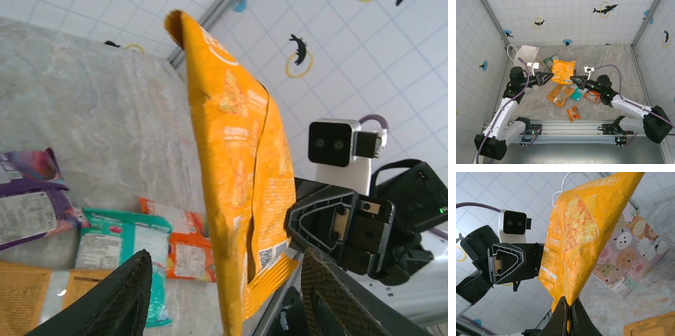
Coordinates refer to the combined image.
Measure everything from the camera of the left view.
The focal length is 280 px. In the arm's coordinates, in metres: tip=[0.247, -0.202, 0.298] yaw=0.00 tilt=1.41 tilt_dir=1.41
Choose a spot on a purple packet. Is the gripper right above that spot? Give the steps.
Purple packet: pixel (28, 206)
Where the gripper would land: (224, 265)
Gap right in the picture ≈ -0.061 m
Gap up in the picture ≈ 0.150 m
Picture right, in the arm's axes = (cos(yaw), sin(yaw)) = (cos(0.00), sin(0.00)) = (1.000, 0.000)
Picture up, in the arm's axes = (-sin(yaw), cos(yaw)) = (0.000, 1.000)
Move = gap right · picture right + gap up · picture up = -0.061 · (1.000, 0.000) + 0.150 · (0.000, 1.000) = (-0.061, 0.150) m
New position = tip + move = (0.247, -0.202) + (-0.061, 0.150) = (0.186, -0.052) m
Length of the move = √((-0.061)² + 0.150²) = 0.162 m
Lined up (within 0.02 m)? 0.162 ≥ 0.02, so no
